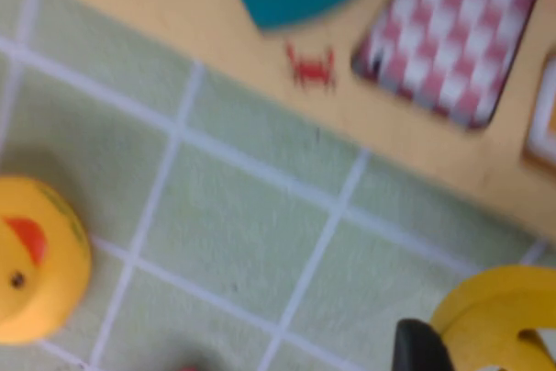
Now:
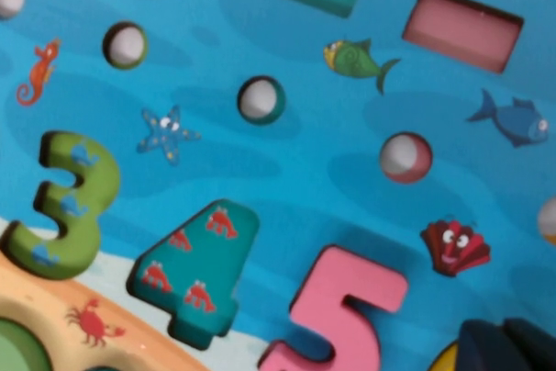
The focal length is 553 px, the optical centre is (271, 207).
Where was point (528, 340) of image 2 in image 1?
on the gripper
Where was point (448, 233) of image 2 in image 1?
out of view
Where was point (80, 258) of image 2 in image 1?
out of view
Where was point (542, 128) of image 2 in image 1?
out of view
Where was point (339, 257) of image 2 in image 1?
out of view
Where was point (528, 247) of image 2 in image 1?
out of view
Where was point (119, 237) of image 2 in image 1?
out of view
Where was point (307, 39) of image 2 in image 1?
out of view
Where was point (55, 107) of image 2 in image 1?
out of view
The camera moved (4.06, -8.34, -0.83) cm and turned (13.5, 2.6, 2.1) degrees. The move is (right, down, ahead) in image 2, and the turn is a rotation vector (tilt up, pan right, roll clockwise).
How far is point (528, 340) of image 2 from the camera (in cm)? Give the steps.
In image 1: it moves with the camera, so can't triangulate
Estimated depth ≈ 10.2 cm
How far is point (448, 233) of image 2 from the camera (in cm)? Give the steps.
In image 1: out of view, so can't triangulate
Estimated depth ≈ 14.3 cm
